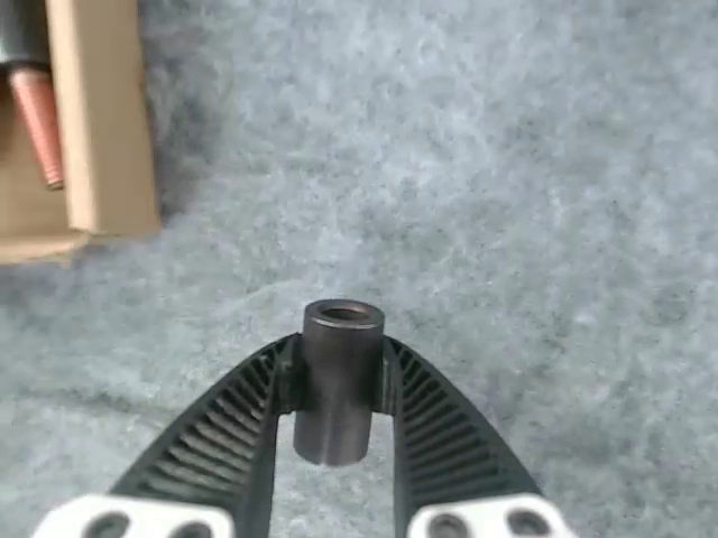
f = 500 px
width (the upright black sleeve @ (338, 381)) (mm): 17
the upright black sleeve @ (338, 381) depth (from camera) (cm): 12
